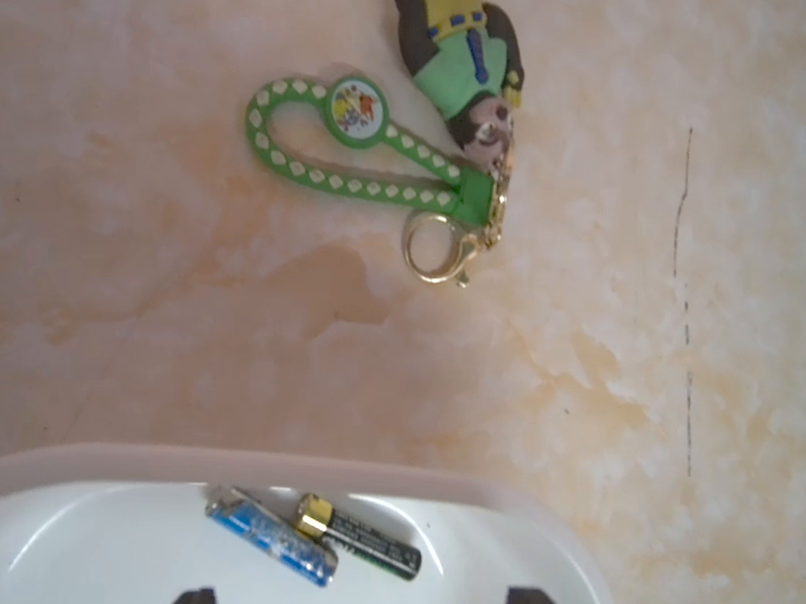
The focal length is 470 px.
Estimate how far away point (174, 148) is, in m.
0.147
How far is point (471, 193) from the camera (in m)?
0.170
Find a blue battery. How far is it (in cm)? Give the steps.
Position in the image: (232, 508)
Edge pixels: (215, 498), (334, 573)
Size in the image = √((334 − 215)² + (573 − 498)²) = 141 px
Real size ≈ 4.2 cm
Depth = focal length × real size ÷ size in the image = 470 × 4.2 ÷ 141 = 14.0 cm
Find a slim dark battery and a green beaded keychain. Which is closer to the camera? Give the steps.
Slim dark battery: pixel (321, 523), depth ≈ 14.5 cm
Green beaded keychain: pixel (462, 200), depth ≈ 17.0 cm
Depths: 14.5 < 17.0
Closer to the camera: slim dark battery
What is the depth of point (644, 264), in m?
0.206
